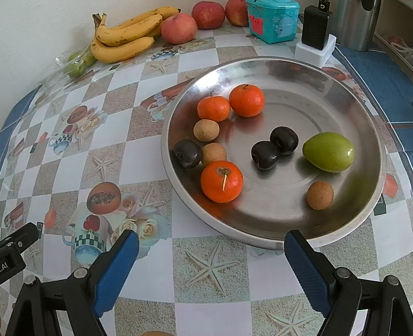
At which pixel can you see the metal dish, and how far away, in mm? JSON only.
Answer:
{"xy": [369, 137], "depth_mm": 160}

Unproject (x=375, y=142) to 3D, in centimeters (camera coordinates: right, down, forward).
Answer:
(17.6, -2.9, 15.1)

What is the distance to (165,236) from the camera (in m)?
0.18

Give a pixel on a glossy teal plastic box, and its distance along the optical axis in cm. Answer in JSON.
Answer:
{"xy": [272, 19], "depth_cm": 25.4}

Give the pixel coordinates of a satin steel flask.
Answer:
(353, 4)

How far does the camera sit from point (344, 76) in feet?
0.79

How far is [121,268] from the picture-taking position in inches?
3.20

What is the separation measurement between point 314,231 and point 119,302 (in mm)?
194

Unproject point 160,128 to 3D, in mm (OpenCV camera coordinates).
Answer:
(-57, -49, 242)

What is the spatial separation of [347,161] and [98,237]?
26.7 cm

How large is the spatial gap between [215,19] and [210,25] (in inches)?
0.75

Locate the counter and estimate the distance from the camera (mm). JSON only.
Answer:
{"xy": [211, 266], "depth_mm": 158}

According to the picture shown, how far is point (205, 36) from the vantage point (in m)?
0.35

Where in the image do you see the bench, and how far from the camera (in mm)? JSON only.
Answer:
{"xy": [211, 315], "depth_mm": 136}

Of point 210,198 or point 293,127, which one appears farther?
point 293,127

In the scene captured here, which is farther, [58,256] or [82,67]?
[82,67]

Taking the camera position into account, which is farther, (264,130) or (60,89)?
(60,89)

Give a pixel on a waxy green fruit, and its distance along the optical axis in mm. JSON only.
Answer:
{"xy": [328, 152], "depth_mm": 156}

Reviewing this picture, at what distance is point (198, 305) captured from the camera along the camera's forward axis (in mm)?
142

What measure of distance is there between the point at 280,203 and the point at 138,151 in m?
0.17

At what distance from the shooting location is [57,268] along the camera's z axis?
0.569 ft

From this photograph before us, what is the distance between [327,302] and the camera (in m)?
0.05

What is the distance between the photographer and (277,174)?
7.37 inches
